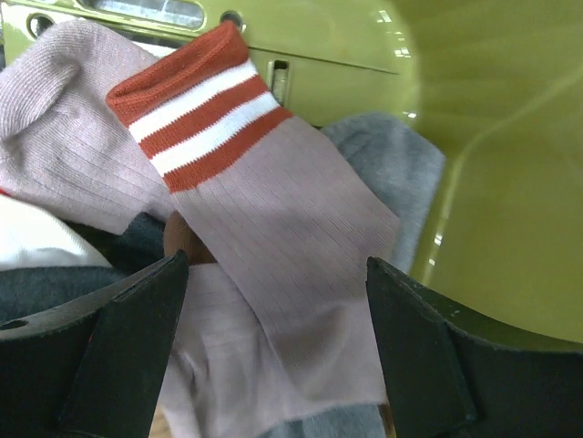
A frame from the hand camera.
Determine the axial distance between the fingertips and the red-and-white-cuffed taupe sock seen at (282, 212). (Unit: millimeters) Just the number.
22
